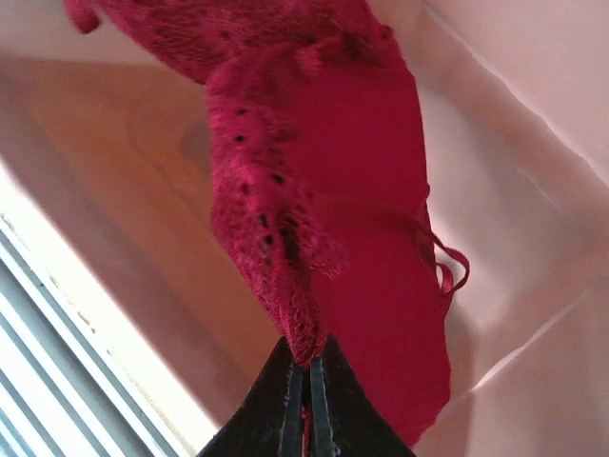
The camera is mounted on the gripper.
the spot at x=551, y=129 depth (from camera)	0.235m
range the spot at x=183, y=39 to the spot at x=266, y=212	0.065m
lens-to-spot at x=117, y=255 distance	0.138m
the spot at x=266, y=212/the spot at x=183, y=39 farther from lens	the spot at x=183, y=39
distance camera to the spot at x=103, y=381	0.284m
